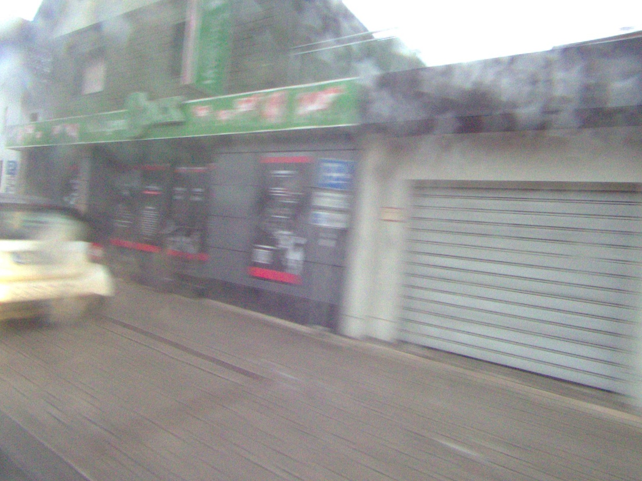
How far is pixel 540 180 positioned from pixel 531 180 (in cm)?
10

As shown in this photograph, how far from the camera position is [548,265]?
4.92 metres

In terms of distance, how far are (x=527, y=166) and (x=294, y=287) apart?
3736 mm

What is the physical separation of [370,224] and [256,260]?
2253mm

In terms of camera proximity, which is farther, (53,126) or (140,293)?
(53,126)

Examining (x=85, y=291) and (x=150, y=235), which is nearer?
(x=85, y=291)

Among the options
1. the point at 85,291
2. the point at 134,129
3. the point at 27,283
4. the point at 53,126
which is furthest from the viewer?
the point at 53,126

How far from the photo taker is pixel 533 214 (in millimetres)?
5090

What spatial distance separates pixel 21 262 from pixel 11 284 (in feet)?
0.85

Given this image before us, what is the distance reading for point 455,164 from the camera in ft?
17.7

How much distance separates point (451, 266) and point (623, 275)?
2032 mm

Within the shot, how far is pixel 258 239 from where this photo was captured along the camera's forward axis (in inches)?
275

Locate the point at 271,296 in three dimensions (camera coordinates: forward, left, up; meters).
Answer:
(6.62, 0.82, -0.91)

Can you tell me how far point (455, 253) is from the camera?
5593 mm

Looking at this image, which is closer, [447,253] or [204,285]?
[447,253]

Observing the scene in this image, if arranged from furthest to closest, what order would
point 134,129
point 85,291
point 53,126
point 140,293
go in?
1. point 53,126
2. point 134,129
3. point 140,293
4. point 85,291

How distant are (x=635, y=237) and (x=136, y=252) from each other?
10008mm

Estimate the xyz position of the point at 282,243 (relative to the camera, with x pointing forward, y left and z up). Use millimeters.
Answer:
(6613, 628, -58)

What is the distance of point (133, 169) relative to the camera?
410 inches

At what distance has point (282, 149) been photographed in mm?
6731

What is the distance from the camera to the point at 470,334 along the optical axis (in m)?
5.44

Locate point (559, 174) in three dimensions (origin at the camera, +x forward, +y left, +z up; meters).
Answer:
(4.69, -2.90, 0.77)

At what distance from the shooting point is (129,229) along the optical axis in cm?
1049
